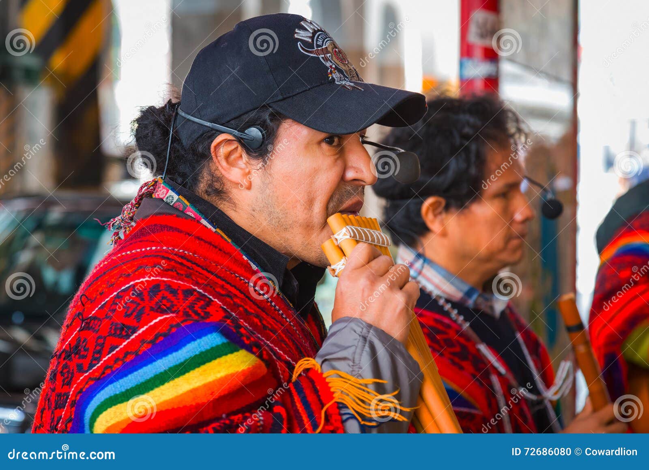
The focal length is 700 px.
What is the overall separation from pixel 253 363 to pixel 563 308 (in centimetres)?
144

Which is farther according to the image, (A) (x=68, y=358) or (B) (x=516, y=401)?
(B) (x=516, y=401)

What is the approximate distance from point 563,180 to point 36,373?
3.76 metres

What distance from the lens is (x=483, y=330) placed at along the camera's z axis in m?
2.34

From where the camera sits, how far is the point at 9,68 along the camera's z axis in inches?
353

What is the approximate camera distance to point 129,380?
1253 mm

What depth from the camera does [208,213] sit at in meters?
1.68

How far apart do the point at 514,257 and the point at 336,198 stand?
3.49ft

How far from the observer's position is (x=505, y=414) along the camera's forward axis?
2.13 meters

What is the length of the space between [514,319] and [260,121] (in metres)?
1.39

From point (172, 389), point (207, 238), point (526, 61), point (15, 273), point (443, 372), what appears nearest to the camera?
point (172, 389)

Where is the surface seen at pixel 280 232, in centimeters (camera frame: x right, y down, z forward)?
(-11, 0, 170)

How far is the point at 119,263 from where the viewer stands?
4.72 feet

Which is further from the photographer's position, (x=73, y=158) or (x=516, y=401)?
(x=73, y=158)

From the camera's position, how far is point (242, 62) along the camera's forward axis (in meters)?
1.66

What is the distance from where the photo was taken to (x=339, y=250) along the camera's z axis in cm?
161

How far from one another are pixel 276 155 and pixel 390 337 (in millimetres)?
539

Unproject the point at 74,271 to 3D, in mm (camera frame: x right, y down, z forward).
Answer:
(-1427, 209, 3977)

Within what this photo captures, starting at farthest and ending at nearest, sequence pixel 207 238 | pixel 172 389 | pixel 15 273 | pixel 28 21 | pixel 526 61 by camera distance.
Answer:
pixel 28 21, pixel 526 61, pixel 15 273, pixel 207 238, pixel 172 389

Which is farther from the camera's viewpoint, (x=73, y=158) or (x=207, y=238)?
(x=73, y=158)

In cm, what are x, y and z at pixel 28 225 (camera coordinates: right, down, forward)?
(-176, -6, 414)

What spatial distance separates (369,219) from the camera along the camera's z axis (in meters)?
1.75

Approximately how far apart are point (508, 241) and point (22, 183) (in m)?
8.63
